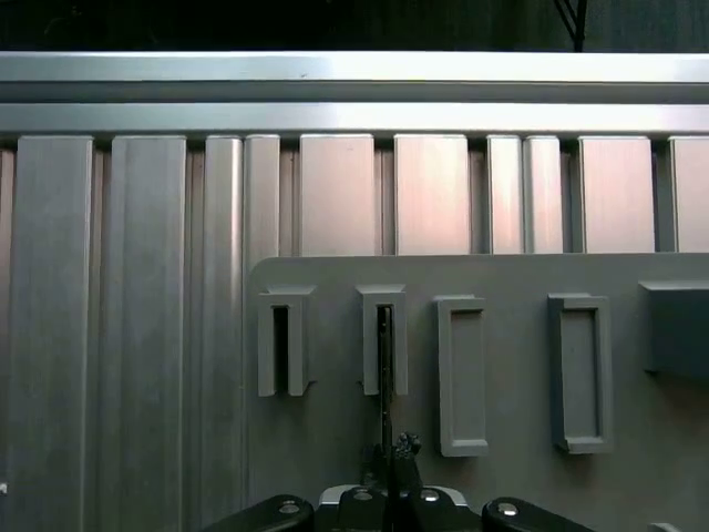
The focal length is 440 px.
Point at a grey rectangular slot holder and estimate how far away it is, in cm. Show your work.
Location: (579, 320)
Endpoints: (579, 294), (582, 454)
Apparent size = √((582 - 579)² + (454 - 294)²) = 160 px
True size ≈ 5.9 cm
Distance = focal length × true size / apparent size = 440 × 5.9 / 160 = 16.2 cm
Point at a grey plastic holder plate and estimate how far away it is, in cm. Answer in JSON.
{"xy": [527, 355], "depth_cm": 17.5}
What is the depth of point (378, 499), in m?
0.113
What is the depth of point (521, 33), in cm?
104.7
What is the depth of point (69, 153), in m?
0.182
